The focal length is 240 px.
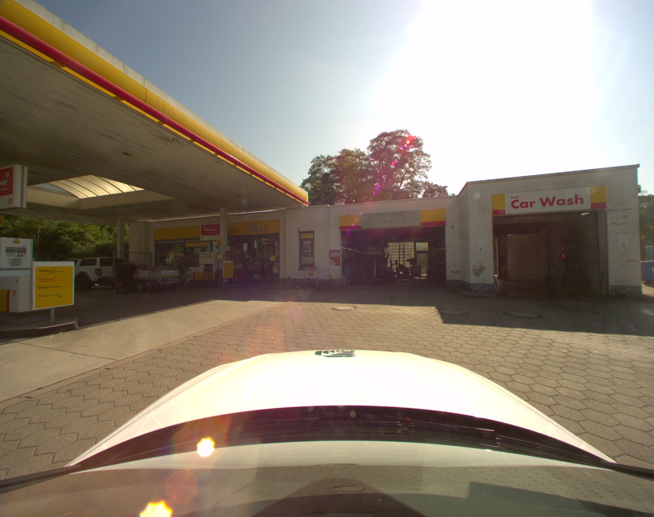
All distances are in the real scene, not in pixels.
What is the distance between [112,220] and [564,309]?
83.3 feet

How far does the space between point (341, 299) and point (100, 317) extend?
707cm

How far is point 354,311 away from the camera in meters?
7.01

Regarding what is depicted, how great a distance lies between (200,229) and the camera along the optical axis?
15.1 m

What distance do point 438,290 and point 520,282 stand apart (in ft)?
24.2

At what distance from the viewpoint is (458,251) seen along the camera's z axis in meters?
12.0

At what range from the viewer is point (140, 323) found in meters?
6.08

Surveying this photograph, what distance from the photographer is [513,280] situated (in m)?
15.9

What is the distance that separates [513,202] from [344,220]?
25.0 ft

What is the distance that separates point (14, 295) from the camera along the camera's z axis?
5.51 m

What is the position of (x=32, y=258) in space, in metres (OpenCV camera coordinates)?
(-7.47, 0.04, 6.11)

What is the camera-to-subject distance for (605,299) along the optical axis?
794 cm

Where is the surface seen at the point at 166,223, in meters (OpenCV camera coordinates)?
(-11.93, -2.44, 17.74)

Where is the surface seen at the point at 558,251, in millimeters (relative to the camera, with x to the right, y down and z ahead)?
(10148, -259, 10937)

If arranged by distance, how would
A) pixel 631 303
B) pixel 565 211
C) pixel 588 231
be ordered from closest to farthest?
1. pixel 631 303
2. pixel 565 211
3. pixel 588 231

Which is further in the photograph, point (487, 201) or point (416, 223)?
point (416, 223)

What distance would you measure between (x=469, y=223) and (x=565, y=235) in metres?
4.18

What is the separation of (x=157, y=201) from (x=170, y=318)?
30.3 feet

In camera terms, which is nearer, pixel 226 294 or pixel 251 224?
pixel 226 294

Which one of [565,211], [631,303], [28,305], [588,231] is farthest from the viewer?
[588,231]

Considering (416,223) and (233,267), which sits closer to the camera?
(416,223)

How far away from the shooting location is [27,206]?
234 inches

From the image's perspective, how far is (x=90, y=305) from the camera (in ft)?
28.5
